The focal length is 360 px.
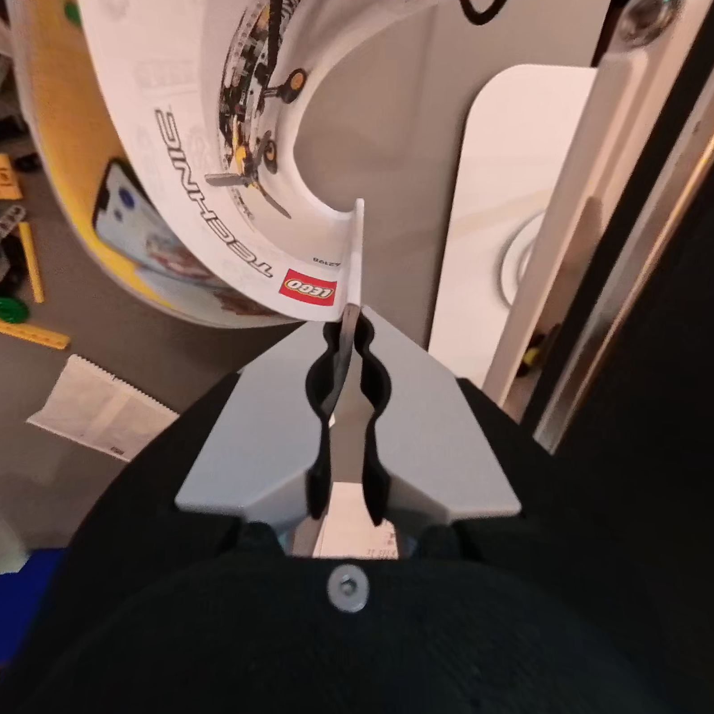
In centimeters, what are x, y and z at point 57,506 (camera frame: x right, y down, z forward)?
(-29.6, 14.6, 36.0)

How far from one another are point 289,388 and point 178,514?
0.036 metres

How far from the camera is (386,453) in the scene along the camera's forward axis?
0.075m

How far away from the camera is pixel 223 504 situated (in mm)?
65

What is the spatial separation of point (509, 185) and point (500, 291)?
7.4cm

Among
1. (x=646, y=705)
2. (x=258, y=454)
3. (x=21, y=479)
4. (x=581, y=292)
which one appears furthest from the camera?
(x=21, y=479)

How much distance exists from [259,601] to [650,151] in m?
0.135

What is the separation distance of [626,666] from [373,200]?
23.4 centimetres

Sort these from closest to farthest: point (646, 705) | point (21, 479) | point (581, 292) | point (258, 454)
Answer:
point (646, 705) < point (258, 454) < point (581, 292) < point (21, 479)

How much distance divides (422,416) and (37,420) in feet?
1.134

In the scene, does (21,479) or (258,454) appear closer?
(258,454)

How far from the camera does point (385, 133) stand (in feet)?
0.695

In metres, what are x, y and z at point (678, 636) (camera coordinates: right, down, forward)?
(0.096, 0.083, 0.115)

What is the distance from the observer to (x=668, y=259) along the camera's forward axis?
98 mm

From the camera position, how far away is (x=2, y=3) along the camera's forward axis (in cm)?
9.8

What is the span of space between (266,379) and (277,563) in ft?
0.156

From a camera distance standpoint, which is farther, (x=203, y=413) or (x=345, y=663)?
(x=203, y=413)

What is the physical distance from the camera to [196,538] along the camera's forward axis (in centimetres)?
6.0

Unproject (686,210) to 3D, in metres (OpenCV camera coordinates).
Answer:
(0.085, -0.038, 0.093)

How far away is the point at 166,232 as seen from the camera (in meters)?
0.112

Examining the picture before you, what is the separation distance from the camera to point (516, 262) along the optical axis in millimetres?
254

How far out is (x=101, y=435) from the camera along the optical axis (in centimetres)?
30.2

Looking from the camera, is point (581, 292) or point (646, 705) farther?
point (581, 292)
